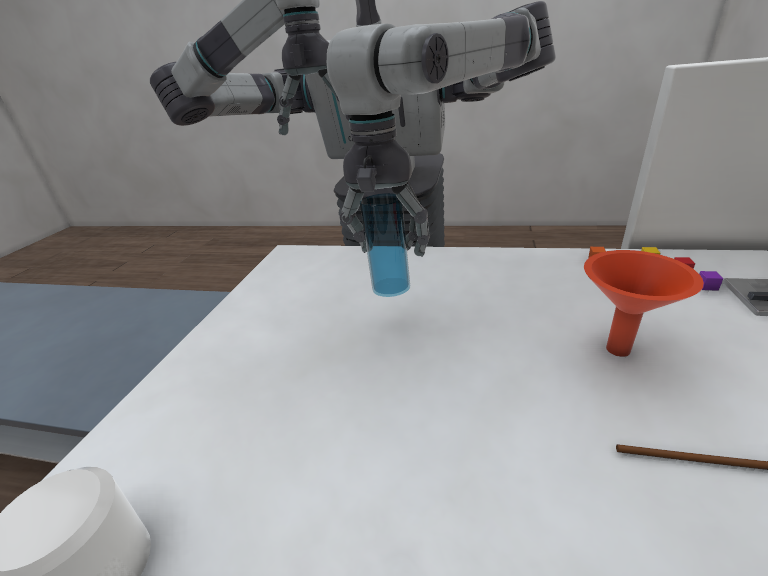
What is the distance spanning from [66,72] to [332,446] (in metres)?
3.786

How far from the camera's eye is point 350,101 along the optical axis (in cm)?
47.2

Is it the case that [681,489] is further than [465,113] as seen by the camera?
No

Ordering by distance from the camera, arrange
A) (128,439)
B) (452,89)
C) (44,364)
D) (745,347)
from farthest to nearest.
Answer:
1. (44,364)
2. (452,89)
3. (745,347)
4. (128,439)

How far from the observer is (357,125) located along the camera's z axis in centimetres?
48.2

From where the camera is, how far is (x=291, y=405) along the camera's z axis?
515mm

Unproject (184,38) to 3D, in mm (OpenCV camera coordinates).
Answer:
(-1322, -1653, 2592)

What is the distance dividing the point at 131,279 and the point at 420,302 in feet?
8.484

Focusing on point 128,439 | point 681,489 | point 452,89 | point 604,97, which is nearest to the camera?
point 681,489

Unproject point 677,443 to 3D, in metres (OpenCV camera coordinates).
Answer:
(0.314, 0.167, 0.419)

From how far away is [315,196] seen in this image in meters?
2.994

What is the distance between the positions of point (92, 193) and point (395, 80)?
4002mm

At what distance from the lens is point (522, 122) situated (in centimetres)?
243.1

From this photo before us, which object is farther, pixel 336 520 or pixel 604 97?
pixel 604 97

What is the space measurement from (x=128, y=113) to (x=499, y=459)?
141.63 inches

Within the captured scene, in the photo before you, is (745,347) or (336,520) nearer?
(336,520)

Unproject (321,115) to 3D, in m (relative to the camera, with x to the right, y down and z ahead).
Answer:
(-0.174, -0.481, 1.091)

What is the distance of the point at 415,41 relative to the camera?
39.6 cm

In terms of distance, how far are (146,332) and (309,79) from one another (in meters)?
0.921

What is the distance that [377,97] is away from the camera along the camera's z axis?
0.453 m

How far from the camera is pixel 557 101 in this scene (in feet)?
7.655

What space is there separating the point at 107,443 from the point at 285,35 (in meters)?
2.666

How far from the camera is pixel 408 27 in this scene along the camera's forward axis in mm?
403
